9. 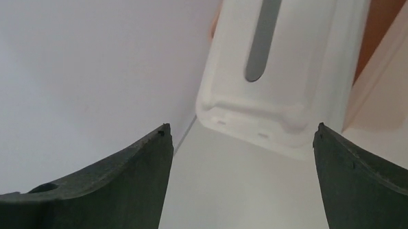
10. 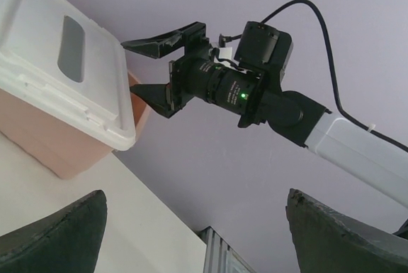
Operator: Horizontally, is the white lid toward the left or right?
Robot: left
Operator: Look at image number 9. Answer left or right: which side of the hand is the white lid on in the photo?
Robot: right
